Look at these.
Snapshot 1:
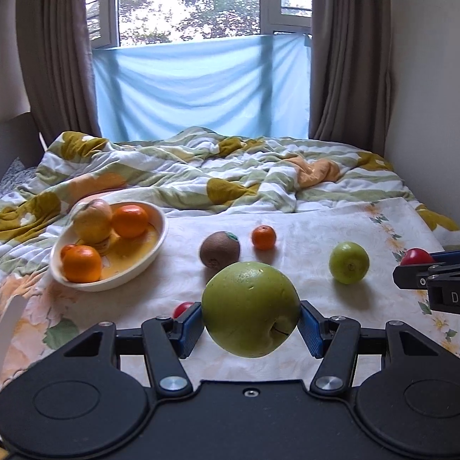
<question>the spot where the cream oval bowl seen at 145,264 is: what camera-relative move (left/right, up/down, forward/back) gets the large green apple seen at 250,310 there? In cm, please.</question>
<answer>left: 13.3 centimetres; up: 0.7 centimetres; forward: 19.7 centimetres</answer>
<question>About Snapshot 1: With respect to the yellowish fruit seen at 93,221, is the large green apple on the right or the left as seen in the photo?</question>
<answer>right</answer>
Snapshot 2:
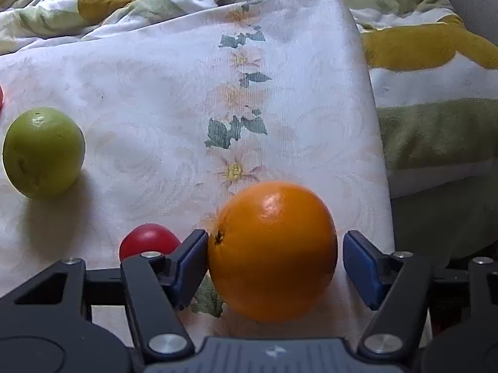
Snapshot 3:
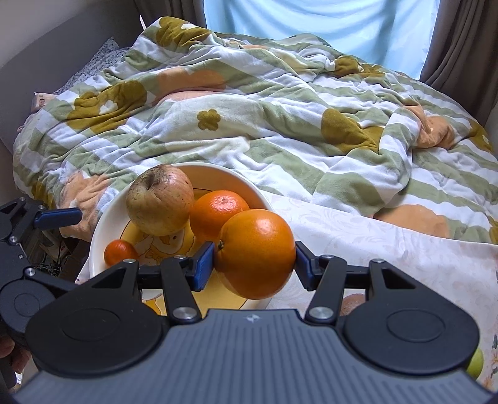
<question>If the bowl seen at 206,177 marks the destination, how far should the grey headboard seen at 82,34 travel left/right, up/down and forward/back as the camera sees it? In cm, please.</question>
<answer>right: 79.9 centimetres; down: 77.2 centimetres; back: 46.7 centimetres</answer>
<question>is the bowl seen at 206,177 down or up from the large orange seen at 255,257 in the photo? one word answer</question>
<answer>up</answer>
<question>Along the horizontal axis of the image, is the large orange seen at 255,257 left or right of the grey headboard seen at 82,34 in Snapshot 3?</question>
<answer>right</answer>
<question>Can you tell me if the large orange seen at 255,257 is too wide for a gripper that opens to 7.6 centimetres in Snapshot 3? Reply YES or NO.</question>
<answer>NO</answer>
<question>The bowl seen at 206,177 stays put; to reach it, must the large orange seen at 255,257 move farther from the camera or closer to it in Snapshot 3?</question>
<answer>farther</answer>
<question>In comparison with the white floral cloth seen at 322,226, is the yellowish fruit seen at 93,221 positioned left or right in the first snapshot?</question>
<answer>left</answer>
